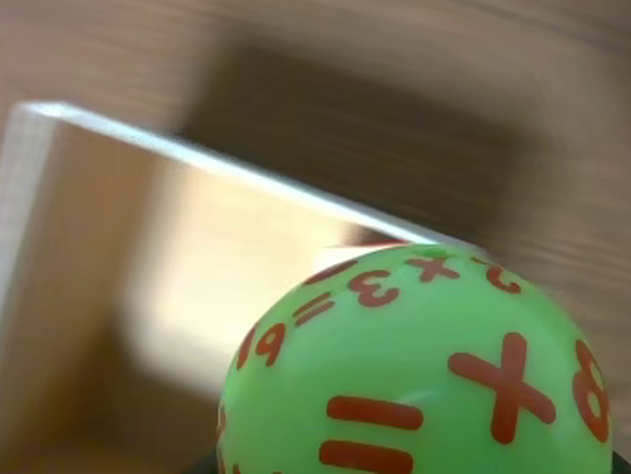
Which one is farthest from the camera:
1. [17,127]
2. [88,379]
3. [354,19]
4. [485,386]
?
[17,127]

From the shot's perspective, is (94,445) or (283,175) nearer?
(283,175)

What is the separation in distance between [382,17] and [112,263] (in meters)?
0.194

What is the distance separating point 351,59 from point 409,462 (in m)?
0.286

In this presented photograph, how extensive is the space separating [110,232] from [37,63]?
117mm

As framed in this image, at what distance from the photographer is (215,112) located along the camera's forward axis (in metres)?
0.344

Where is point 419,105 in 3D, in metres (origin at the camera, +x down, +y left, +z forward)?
(-0.070, -0.056, 0.316)

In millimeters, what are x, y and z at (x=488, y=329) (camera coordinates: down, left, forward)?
(12, -22, 73)

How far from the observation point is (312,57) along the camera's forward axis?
1.081 feet

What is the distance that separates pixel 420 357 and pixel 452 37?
10.82 inches

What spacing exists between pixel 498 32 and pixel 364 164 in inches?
3.87

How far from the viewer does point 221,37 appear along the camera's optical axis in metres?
0.342

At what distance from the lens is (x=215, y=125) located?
344 millimetres

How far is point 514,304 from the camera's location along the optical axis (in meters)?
0.078

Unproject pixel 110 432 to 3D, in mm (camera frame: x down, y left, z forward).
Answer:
(114, 117, 363)

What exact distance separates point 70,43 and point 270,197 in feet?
0.470

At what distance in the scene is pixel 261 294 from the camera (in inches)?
13.37

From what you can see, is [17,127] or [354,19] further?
[17,127]

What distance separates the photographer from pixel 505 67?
0.304m

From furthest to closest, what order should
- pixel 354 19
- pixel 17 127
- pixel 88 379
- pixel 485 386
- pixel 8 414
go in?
1. pixel 17 127
2. pixel 88 379
3. pixel 354 19
4. pixel 8 414
5. pixel 485 386

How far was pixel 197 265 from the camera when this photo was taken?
0.348 m

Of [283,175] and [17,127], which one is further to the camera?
[17,127]

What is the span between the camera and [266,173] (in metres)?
0.338
